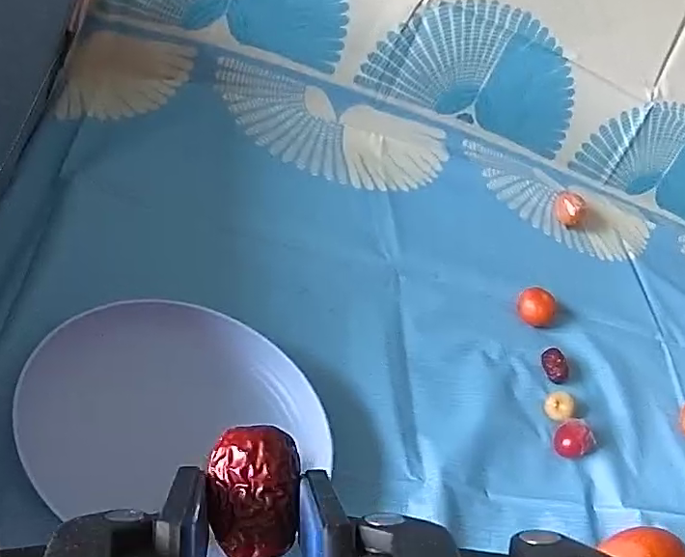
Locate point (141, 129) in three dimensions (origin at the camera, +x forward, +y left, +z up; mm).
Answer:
(640, 184, 140)

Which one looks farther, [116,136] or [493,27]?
[493,27]

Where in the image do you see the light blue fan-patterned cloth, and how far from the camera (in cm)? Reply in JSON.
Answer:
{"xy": [373, 295], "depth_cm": 59.7}

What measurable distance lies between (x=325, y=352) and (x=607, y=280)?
0.372 metres

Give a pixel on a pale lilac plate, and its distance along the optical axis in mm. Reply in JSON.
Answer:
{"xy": [123, 400], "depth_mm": 422}

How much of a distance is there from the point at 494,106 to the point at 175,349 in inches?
20.30

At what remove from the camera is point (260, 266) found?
22.41 inches

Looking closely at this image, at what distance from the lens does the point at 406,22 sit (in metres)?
0.743

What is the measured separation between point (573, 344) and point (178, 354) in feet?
1.216

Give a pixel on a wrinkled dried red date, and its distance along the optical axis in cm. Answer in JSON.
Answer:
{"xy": [253, 491], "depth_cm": 13.5}

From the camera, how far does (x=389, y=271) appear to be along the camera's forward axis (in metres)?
0.626

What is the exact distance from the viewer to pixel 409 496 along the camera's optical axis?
0.462 m

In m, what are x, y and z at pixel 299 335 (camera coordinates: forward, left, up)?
(0.535, 0.032, -0.042)

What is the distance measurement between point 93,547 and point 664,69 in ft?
2.922

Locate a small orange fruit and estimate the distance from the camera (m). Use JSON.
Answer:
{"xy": [535, 306], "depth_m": 0.634}

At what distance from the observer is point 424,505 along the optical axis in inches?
18.02

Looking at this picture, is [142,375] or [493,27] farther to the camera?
[493,27]

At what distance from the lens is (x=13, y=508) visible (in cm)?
33.8

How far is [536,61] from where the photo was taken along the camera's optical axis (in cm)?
78.6

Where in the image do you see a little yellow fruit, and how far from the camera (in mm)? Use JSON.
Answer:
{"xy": [559, 407], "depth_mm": 562}

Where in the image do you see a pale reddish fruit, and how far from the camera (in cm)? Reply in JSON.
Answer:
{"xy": [569, 208], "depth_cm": 77.7}

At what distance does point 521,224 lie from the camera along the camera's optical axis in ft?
2.490
